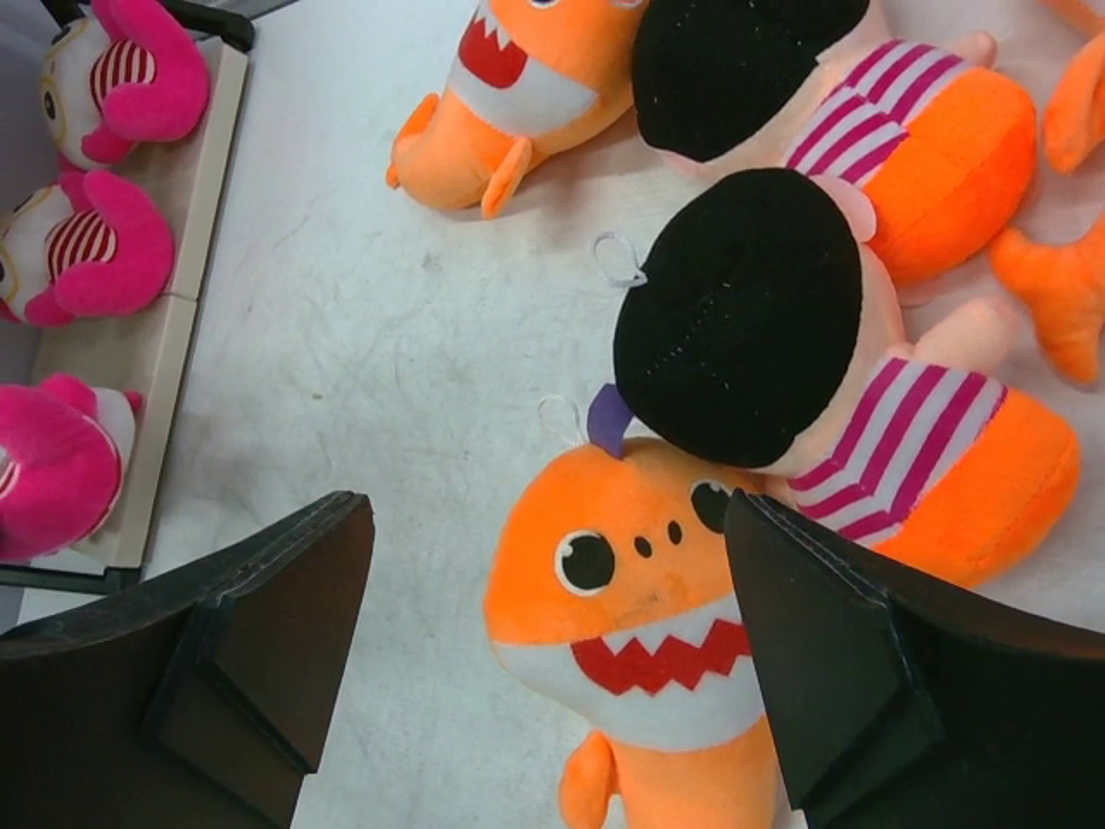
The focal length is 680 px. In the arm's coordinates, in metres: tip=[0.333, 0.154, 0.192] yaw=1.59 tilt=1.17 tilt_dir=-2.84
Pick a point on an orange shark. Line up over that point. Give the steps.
Orange shark: pixel (539, 78)
Where the gripper would land: (773, 529)
Error right in the image ~ -0.074 m
Error up in the image ~ 0.211 m
Image right, in the arm's axes = (cos(yaw), sin(yaw)) = (cos(1.59), sin(1.59)) = (-0.019, 1.000)
Image up, in the arm's axes = (-sin(yaw), cos(yaw)) = (-1.000, -0.019)
Move = error right * image right + error up * image up = -0.074 * (-0.019, 1.000) + 0.211 * (-1.000, -0.019) = (-0.210, -0.078) m
Target = tip + move = (0.333, 0.154) + (-0.210, -0.078) = (0.123, 0.076) m
Length of the move = sqrt((-0.210)**2 + (-0.078)**2) = 0.224 m
Lined up already (within 0.02 m)? 0.224 >= 0.02, so no
